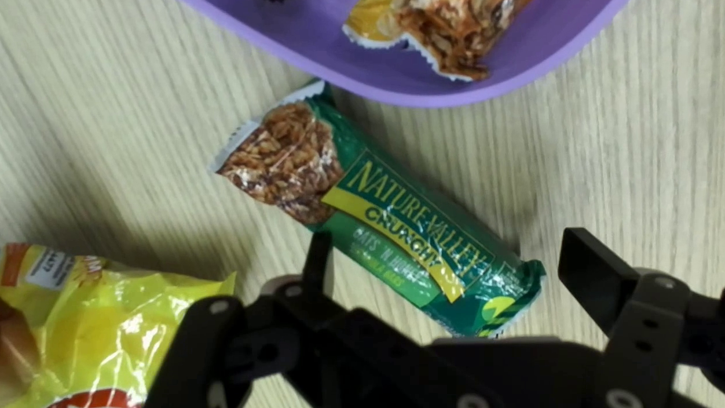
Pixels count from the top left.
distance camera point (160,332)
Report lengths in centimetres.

approx. 16.4 cm

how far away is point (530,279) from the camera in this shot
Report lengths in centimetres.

approx. 16.8 cm

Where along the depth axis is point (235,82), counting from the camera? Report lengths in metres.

approx. 0.160 m

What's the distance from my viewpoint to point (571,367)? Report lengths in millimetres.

approx. 85 mm

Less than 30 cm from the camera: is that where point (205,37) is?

yes

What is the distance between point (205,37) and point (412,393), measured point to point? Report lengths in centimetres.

approx. 14.0 cm

